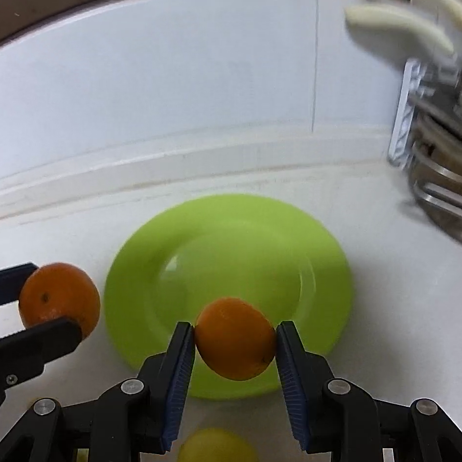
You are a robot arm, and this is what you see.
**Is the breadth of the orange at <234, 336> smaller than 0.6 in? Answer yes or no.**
No

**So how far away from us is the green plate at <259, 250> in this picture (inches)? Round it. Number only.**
12

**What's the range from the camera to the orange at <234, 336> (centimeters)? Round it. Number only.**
11

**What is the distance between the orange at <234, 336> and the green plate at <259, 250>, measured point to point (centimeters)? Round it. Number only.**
19

